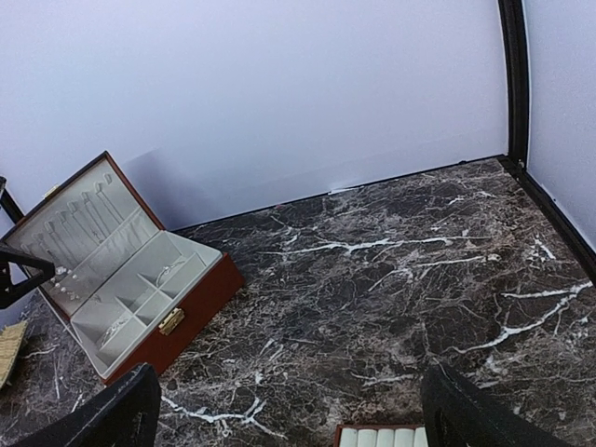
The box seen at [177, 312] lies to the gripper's left.
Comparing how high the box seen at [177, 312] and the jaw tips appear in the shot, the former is higher.
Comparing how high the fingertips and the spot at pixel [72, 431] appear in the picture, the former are higher.
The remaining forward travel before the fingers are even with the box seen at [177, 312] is 21.4 centimeters.
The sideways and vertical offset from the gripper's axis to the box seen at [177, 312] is 13.5 centimeters to the left and 16.2 centimeters down.
